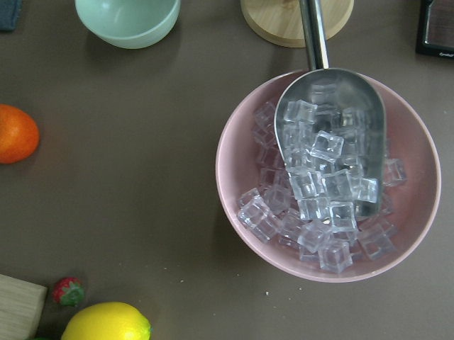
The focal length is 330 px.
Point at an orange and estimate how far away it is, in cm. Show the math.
Location: (19, 132)
Opposite edges: (19, 110), (19, 160)
Size in pixels = 160 - 110 = 50 px
True size: about 6.3 cm
Distance from the camera = focal length * true size / size in pixels = 330 * 6.3 / 50 = 41.6 cm
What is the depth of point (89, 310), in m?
0.34
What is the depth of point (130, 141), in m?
0.43
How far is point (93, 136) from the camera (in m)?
0.43
